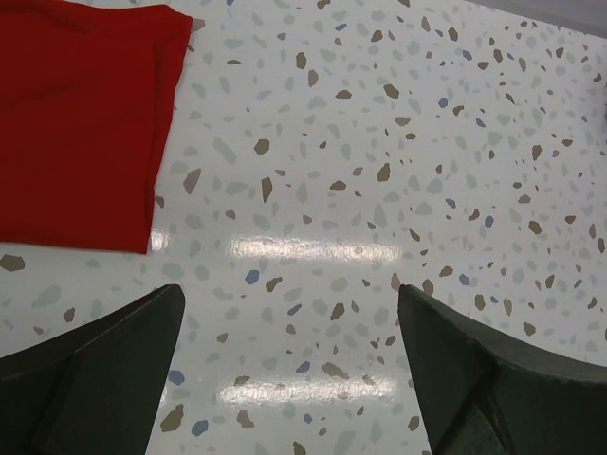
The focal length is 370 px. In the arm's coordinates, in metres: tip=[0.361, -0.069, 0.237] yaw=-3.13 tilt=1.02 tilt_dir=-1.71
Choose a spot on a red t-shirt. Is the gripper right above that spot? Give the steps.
Red t-shirt: at (82, 115)
Going straight down, the gripper lands at: (242, 291)
Gap right in the picture ≈ -0.145 m
Gap up in the picture ≈ 0.151 m
Picture right, in the arm's axes = (cos(yaw), sin(yaw)) = (cos(-3.13), sin(-3.13)) = (-1.000, -0.012)
Picture up, in the arm's axes = (-sin(yaw), cos(yaw)) = (0.012, -1.000)
Move = gap right × picture right + gap up × picture up = -0.145 × (-1.000, -0.012) + 0.151 × (0.012, -1.000) = (0.147, -0.149) m
Goal = tip + move = (0.361, -0.069) + (0.147, -0.149) = (0.508, -0.218) m
Length of the move = √(0.147² + (-0.149)²) = 0.209 m
Lined up (within 0.02 m)? 0.209 ≥ 0.02, so no
